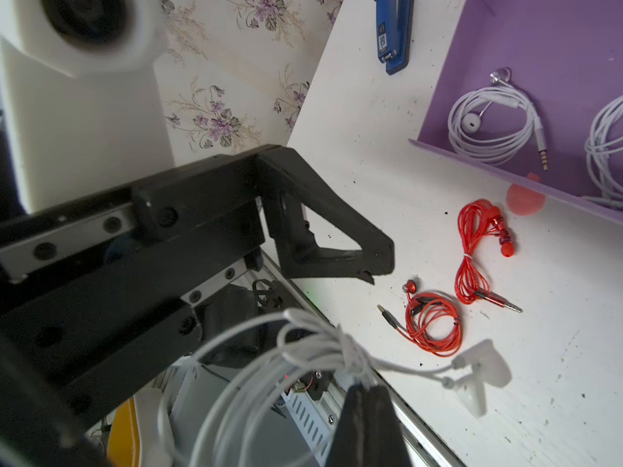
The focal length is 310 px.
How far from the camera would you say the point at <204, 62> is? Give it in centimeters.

Estimated at 58.7 cm.

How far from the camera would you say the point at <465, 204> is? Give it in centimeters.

Estimated at 30.1 cm.

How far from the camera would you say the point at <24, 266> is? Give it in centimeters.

Estimated at 10.6 cm.

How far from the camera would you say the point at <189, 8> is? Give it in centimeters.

Estimated at 54.9 cm.

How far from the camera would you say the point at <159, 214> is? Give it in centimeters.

Estimated at 12.5 cm.

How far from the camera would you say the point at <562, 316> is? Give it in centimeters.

Estimated at 21.8 cm.

